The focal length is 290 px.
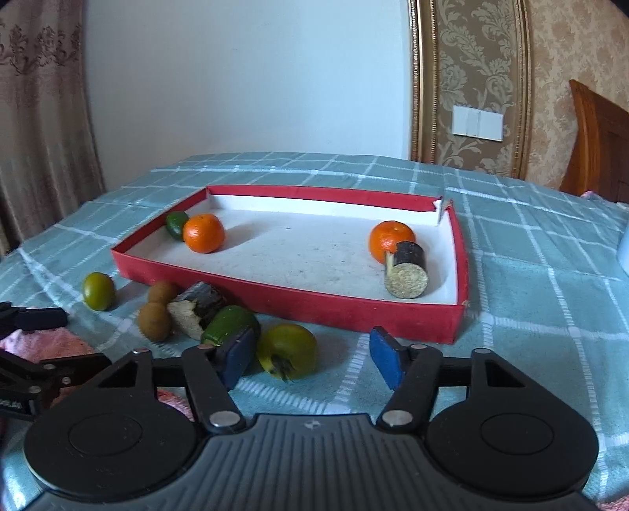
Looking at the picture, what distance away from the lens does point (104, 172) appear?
1003 mm

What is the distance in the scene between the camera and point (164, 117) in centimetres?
88.6

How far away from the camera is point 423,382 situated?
70 mm

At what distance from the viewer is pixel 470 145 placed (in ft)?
2.46

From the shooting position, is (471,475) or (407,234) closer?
(471,475)

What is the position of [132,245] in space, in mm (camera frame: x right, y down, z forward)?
(-193, -18, 275)

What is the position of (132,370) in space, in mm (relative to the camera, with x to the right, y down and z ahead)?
(-57, 35, 77)

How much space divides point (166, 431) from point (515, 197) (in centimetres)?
56.1

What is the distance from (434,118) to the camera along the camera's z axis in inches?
28.52

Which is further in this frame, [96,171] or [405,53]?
[96,171]

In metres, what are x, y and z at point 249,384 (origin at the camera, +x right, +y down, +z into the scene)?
(-0.038, 0.074, 0.164)

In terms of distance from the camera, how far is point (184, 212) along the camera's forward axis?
0.35 meters

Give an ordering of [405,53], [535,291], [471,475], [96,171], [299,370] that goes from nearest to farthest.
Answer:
[471,475], [299,370], [535,291], [405,53], [96,171]

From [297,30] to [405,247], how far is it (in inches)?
33.74

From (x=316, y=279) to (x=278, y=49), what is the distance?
33.16 inches

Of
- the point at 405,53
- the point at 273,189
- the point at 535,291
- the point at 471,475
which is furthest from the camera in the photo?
the point at 405,53

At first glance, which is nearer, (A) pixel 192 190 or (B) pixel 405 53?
(A) pixel 192 190

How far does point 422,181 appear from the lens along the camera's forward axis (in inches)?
19.14

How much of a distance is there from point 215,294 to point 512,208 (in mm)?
441

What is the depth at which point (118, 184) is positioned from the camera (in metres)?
1.04

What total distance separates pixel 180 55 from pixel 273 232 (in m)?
0.91

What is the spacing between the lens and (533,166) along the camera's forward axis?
78.3 cm

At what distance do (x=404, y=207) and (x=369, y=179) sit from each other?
0.589 ft
